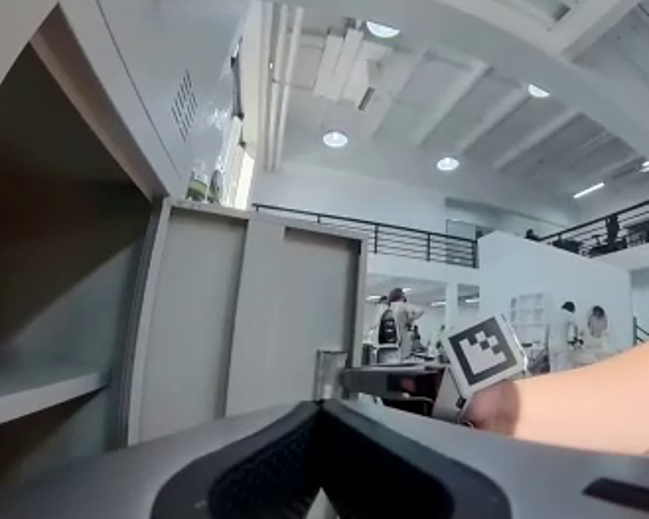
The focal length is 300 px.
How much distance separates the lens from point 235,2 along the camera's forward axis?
414 millimetres

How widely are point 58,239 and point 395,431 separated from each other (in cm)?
42.8

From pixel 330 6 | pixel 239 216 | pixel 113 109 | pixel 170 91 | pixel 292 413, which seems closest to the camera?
pixel 292 413

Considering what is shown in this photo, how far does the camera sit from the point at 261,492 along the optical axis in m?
0.07

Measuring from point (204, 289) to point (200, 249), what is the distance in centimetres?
4.6

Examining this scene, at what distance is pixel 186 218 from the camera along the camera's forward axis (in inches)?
12.98

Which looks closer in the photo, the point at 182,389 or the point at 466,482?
the point at 466,482

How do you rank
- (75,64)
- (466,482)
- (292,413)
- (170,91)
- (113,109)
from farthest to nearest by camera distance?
(170,91) > (113,109) > (75,64) > (292,413) > (466,482)

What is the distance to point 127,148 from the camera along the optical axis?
218 mm

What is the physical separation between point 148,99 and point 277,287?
0.776ft

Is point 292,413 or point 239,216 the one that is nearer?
point 292,413

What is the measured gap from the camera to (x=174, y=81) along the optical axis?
10.68 inches

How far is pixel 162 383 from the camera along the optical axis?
296 millimetres

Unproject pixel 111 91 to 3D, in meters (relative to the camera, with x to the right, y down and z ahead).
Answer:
(-0.147, -0.117, 0.164)

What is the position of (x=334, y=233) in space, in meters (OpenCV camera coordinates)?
(0.013, -0.033, 0.376)

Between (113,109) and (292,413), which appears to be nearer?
(292,413)

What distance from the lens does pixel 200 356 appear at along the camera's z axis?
31.3 centimetres

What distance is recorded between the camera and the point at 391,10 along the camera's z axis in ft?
3.77

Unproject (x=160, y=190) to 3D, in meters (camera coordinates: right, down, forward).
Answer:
(-0.186, -0.079, 0.310)

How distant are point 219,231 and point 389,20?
58.21 inches

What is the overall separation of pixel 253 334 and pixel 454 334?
0.22 meters

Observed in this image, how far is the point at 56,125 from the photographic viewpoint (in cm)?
16.4

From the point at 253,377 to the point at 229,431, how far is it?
0.26 m
